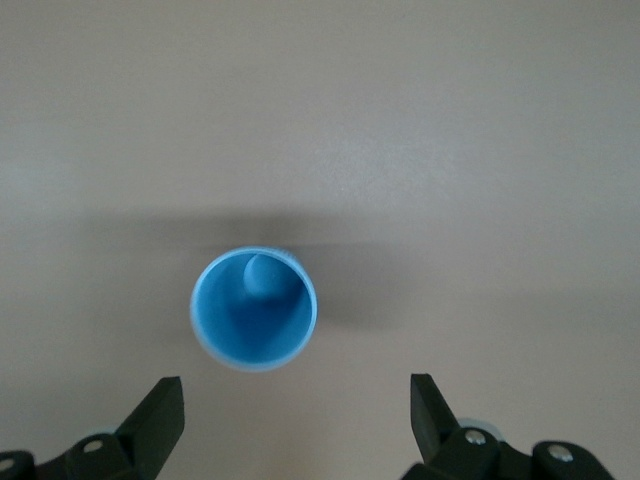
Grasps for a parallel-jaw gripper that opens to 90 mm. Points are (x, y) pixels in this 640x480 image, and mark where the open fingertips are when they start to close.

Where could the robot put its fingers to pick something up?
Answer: [[228, 242], [315, 330]]

